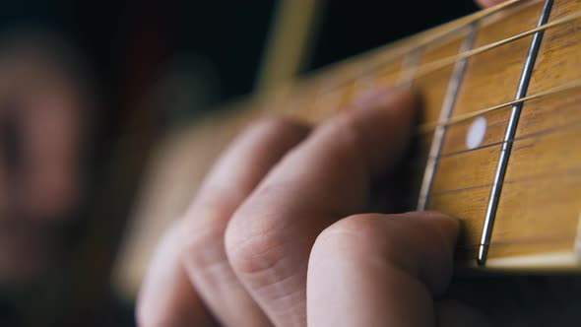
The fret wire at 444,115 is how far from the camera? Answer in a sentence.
The fret wire at 444,115 appears at a camera distance of 166 millimeters.
